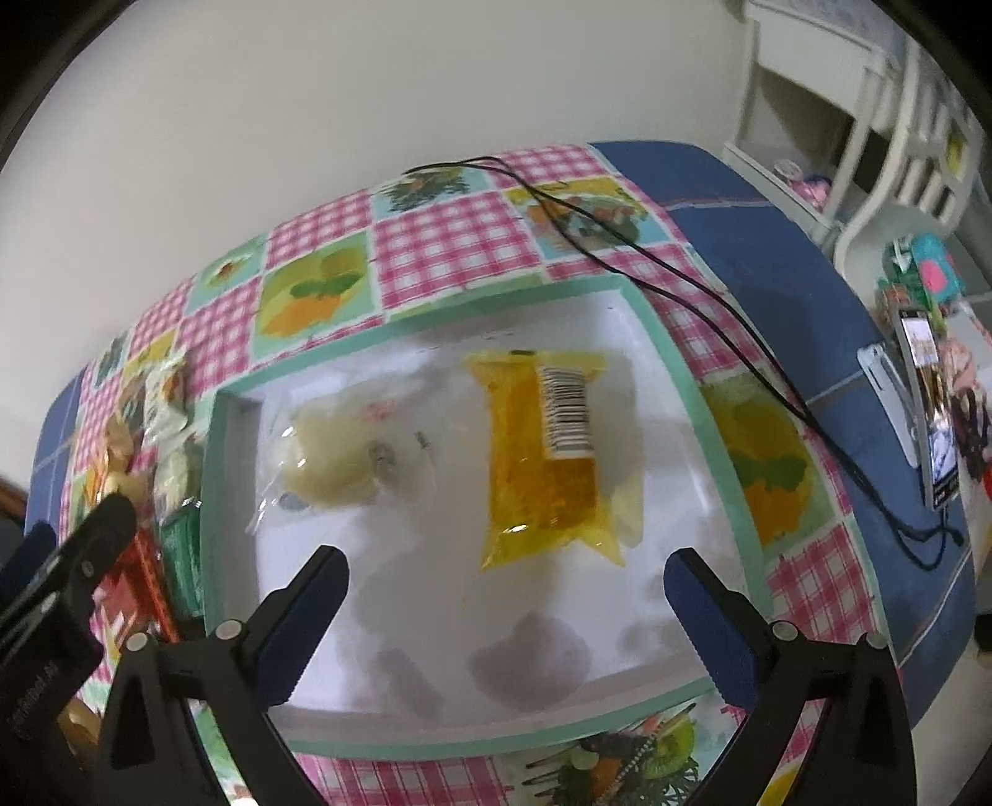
**What would you say the width of the barcode seen at [563, 387] is? Reply in plain English.**
Something like 2.0 cm.

**From where this photo was taken, how far away is the yellow packet seen at [545, 502]? Reply in plain English.**
The camera is 15.5 cm from the yellow packet seen at [545, 502].

**From this vantage point, how far off is the barcode seen at [563, 387]? Reply in plain English.**
Its depth is about 16.4 cm.

